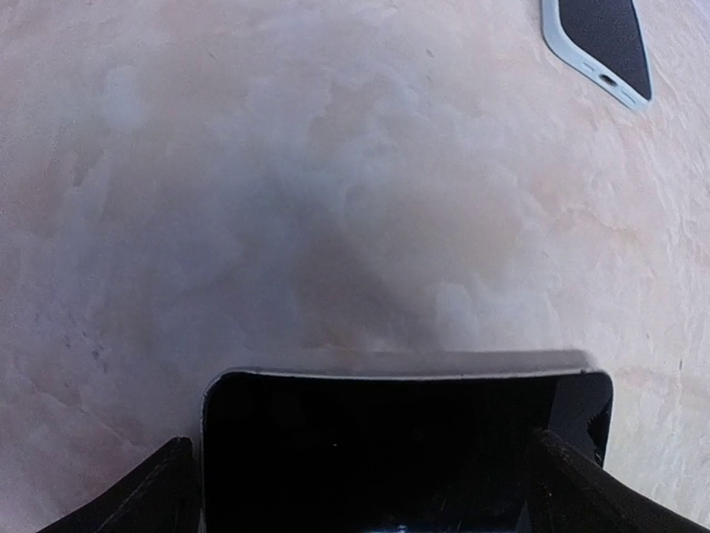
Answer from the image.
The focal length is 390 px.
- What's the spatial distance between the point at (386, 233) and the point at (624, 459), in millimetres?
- approx 157mm
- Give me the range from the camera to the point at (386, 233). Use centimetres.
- I'd estimate 11.8cm.
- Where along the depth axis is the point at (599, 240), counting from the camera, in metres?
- The depth is 0.143m.
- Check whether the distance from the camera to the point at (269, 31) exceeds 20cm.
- no
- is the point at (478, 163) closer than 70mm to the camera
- no
